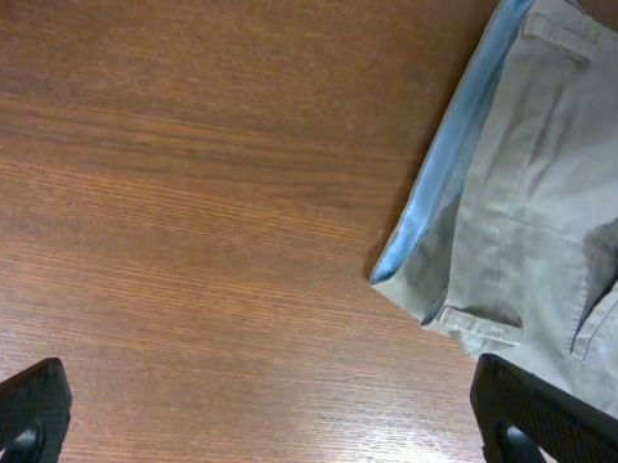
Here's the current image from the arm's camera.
Q1. whats closer to the camera pixel [314, 53] or pixel [547, 434]
A1. pixel [547, 434]

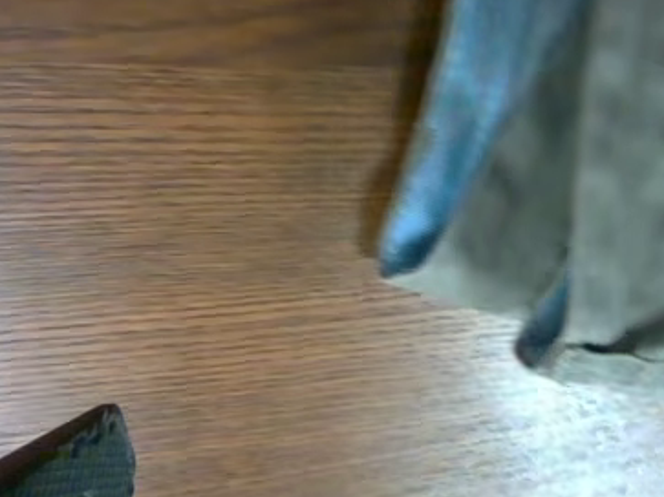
Q2. whats closer to the camera pixel [103, 459] or pixel [192, 21]
A2. pixel [103, 459]

